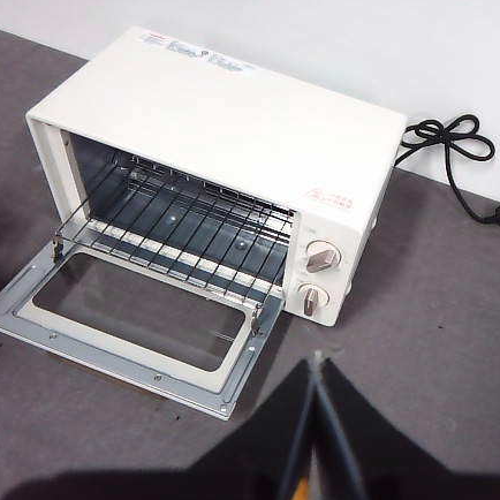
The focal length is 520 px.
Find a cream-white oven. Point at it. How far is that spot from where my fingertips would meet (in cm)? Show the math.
Where the fingertips would meet: pixel (321, 396), depth ≈ 12.3 cm
Cream-white oven: pixel (219, 181), depth ≈ 50.5 cm
Ahead = object depth − fingertip depth = 50.5 − 12.3 = 38.2 cm
Right of the fingertips ≈ -9.6 cm
Down from the fingertips ≈ -11.7 cm
Distance = √(ahead² + right² + down²) = √(38.2² + (-9.6)² + (-11.7)²) = 41.1 cm
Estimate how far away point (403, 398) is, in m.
0.619
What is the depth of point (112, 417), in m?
0.551
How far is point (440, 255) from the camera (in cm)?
77.5
